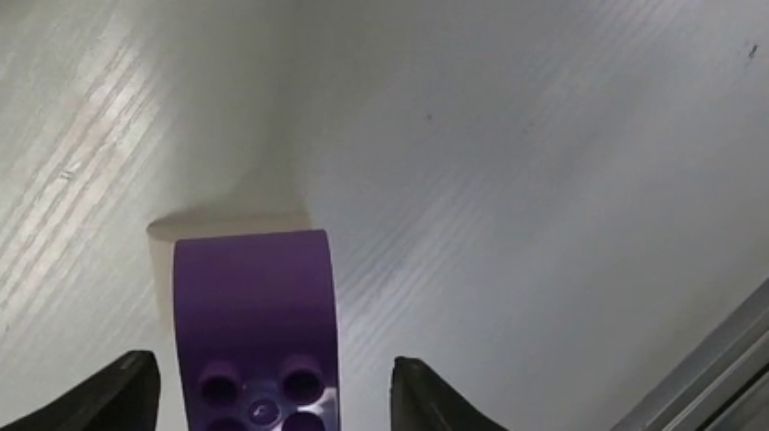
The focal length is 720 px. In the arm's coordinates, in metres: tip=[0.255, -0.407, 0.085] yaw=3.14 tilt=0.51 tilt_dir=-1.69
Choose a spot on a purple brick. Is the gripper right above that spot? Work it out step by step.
Purple brick: at (251, 294)
Where the gripper would land: (264, 371)
Error right in the picture ≈ -0.003 m
Error up in the picture ≈ 0.018 m
Picture right, in the arm's axes = (cos(yaw), sin(yaw)) = (cos(3.14), sin(3.14)) = (-1.000, 0.002)
Picture up, in the arm's axes = (-sin(yaw), cos(yaw)) = (-0.002, -1.000)
Move = error right * picture right + error up * picture up = -0.003 * (-1.000, 0.002) + 0.018 * (-0.002, -1.000) = (0.003, -0.018) m
Goal = tip + move = (0.255, -0.407) + (0.003, -0.018) = (0.258, -0.425) m
Distance to move = sqrt(0.003^2 + (-0.018)^2) = 0.018 m
Lined up (within 0.02 m)? 0.018 < 0.02, so yes
